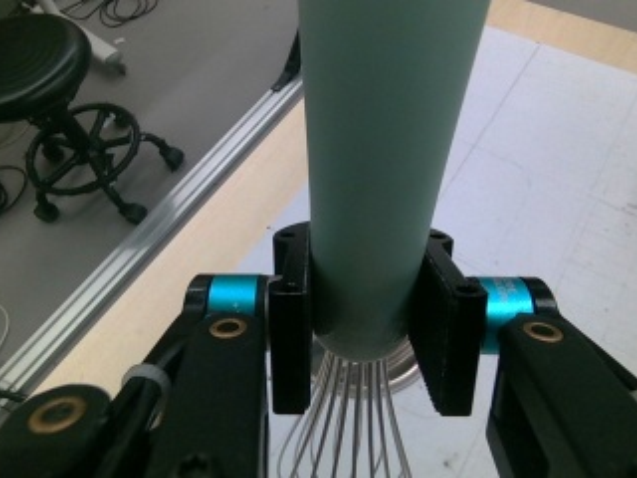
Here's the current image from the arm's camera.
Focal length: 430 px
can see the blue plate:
no
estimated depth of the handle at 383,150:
6.6 cm
